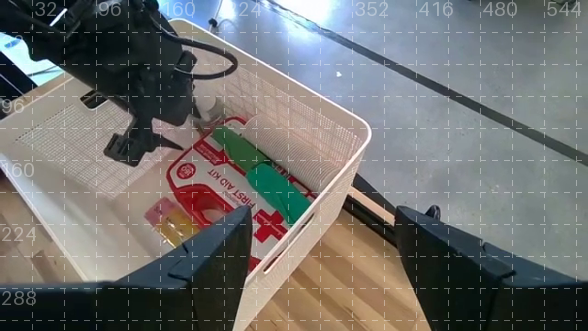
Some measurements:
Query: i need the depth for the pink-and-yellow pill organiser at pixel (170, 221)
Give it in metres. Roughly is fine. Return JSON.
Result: {"result_m": 0.5}
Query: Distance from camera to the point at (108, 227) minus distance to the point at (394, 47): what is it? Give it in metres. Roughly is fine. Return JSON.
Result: {"result_m": -1.6}
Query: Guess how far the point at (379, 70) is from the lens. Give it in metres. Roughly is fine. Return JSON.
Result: {"result_m": 1.9}
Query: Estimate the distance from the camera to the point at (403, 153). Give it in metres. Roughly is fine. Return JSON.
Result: {"result_m": 1.6}
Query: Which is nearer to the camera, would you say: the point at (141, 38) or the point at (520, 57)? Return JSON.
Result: {"result": "point at (141, 38)"}
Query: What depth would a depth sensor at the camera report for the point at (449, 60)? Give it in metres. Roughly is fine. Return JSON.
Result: {"result_m": 1.9}
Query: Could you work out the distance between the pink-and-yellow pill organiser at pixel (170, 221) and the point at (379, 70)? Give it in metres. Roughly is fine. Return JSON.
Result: {"result_m": 1.7}
